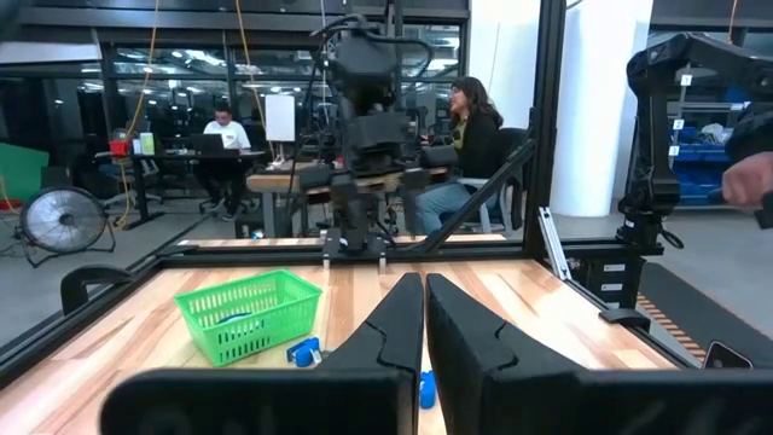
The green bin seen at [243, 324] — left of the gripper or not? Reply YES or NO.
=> YES.
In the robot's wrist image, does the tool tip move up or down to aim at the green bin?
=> down
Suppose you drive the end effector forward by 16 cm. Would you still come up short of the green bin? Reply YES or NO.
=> YES.
